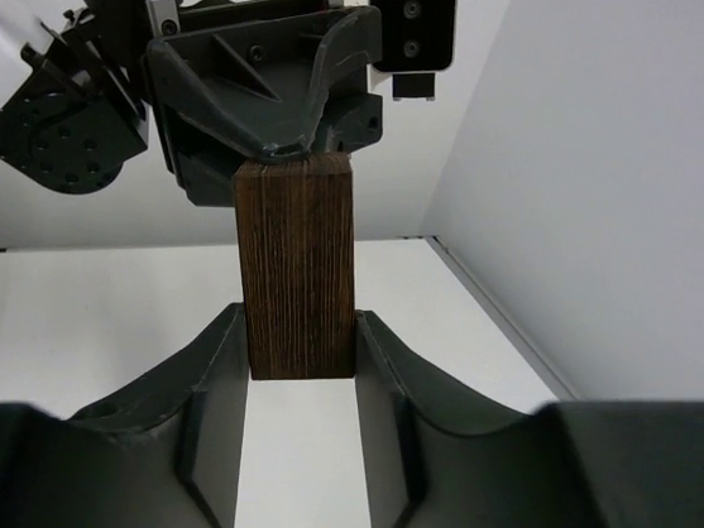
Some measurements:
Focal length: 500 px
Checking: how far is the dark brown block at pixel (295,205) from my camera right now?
4.9 inches
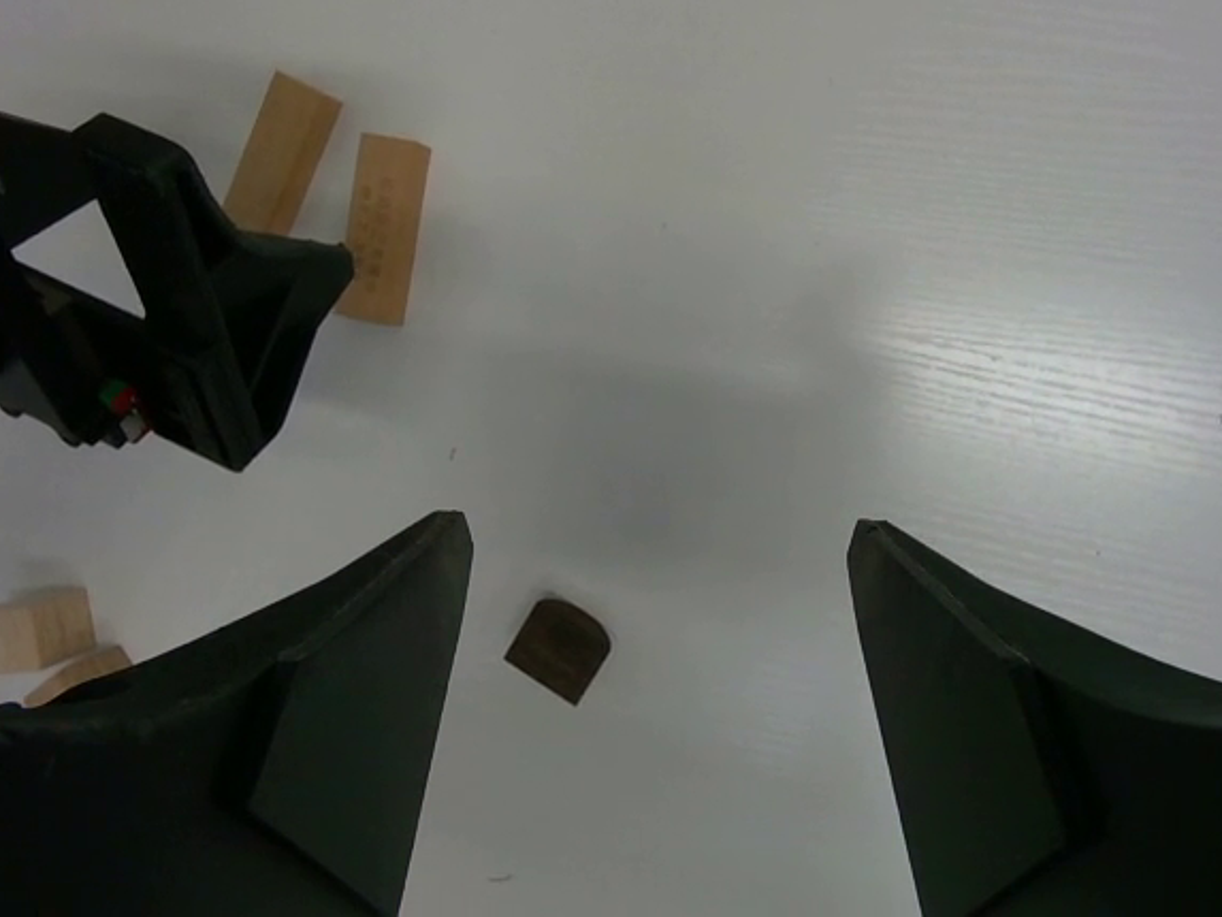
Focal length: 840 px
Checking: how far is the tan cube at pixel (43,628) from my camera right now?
14.7 inches
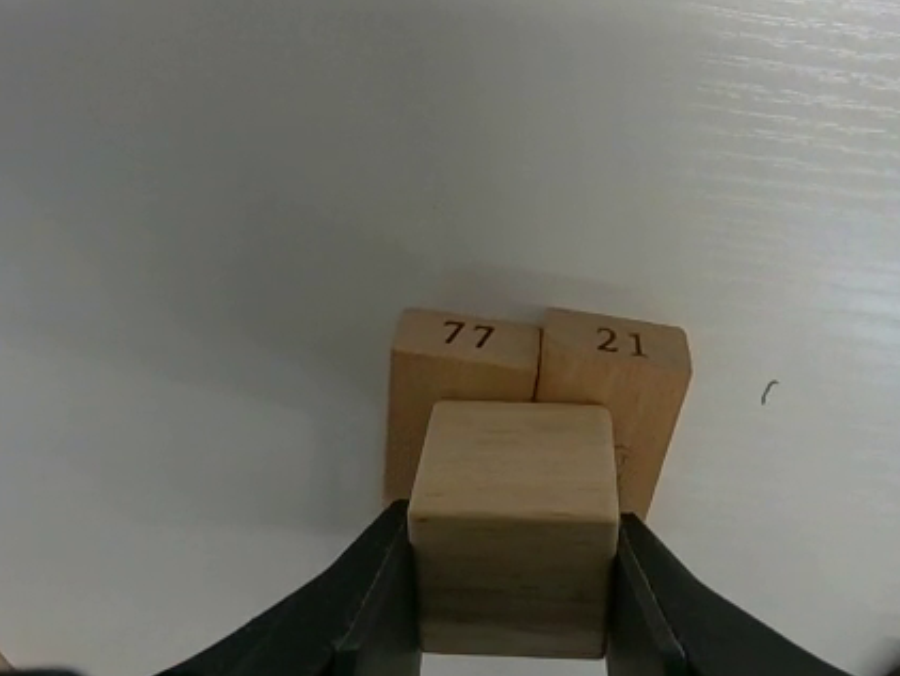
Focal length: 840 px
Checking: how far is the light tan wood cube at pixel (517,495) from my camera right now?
4.8 inches
